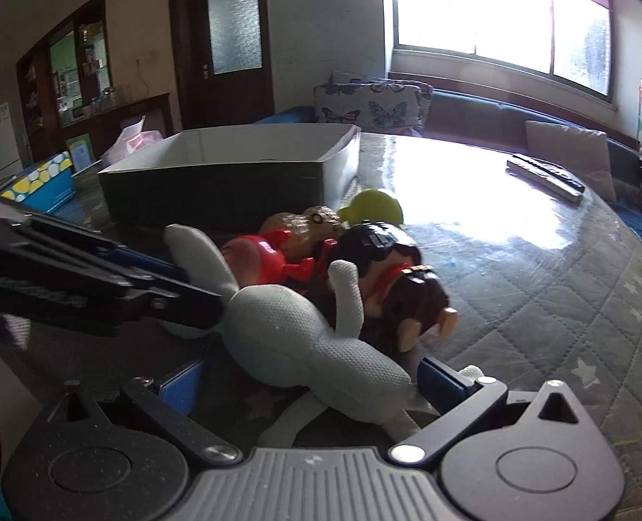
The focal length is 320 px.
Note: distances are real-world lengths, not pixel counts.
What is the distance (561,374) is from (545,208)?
298 millimetres

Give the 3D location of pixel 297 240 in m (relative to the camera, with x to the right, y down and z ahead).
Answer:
(-0.016, -0.013, 0.215)

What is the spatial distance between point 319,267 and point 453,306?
99 millimetres

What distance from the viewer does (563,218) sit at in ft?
1.112

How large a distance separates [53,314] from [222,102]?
8.929 feet

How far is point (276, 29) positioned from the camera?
1749 millimetres

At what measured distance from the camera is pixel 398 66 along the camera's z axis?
6.991 feet

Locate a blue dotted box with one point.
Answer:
(43, 182)

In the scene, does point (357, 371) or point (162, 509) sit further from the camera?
point (357, 371)

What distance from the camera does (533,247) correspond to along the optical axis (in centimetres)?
27.7

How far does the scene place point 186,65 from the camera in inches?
82.91

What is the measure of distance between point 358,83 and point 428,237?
67.64 inches

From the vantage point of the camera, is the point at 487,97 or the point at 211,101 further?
the point at 211,101

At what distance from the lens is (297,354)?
0.139m

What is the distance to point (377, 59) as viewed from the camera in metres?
1.736

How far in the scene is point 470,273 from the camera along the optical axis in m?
0.243

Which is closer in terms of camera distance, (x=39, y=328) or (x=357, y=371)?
(x=357, y=371)

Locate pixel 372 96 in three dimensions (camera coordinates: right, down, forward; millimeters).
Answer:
(283, -894, 1563)
